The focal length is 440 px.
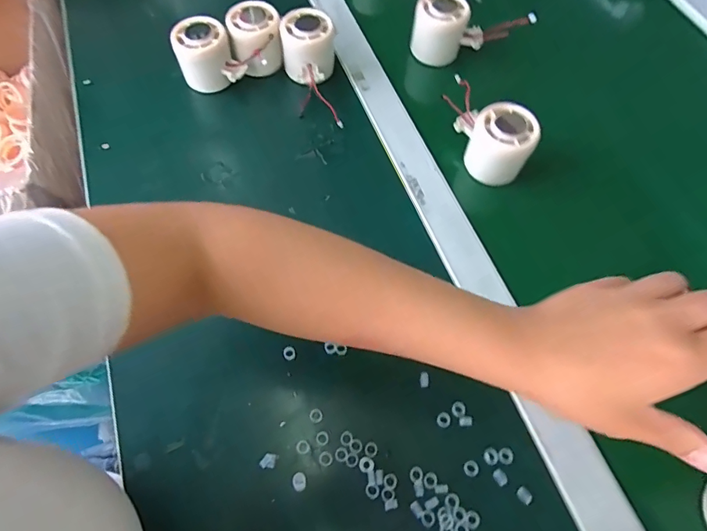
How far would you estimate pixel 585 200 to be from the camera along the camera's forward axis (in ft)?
2.038

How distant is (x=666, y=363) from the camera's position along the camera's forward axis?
22.7 centimetres

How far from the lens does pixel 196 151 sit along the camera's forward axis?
545 millimetres

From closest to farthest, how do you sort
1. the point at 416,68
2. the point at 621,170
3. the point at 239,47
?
the point at 239,47 < the point at 416,68 < the point at 621,170

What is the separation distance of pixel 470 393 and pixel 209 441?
8.02 inches

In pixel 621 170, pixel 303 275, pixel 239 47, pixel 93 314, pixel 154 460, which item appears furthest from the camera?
pixel 621 170

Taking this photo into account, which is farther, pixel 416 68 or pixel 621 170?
pixel 621 170

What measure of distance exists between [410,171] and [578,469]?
28.9cm

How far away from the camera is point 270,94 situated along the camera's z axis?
1.702 ft

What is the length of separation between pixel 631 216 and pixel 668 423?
1.488ft

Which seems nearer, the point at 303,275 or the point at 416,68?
the point at 303,275

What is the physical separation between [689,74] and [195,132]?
23.69 inches

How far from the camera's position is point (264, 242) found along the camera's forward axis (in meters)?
0.255

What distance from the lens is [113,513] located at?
215mm

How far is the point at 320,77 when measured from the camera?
46.4 cm

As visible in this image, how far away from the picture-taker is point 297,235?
26.1cm

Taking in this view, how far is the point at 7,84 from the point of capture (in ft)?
2.309

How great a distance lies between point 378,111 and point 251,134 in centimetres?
17.7

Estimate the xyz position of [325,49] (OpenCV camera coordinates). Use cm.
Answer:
(-3.1, -22.7, 46.1)

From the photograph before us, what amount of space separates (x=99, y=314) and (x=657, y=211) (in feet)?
2.202

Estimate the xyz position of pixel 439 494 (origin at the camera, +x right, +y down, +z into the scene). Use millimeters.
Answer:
(61, 164, 317)

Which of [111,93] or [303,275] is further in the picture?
[111,93]

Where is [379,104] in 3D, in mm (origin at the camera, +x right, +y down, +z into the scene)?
(26, -173, 473)
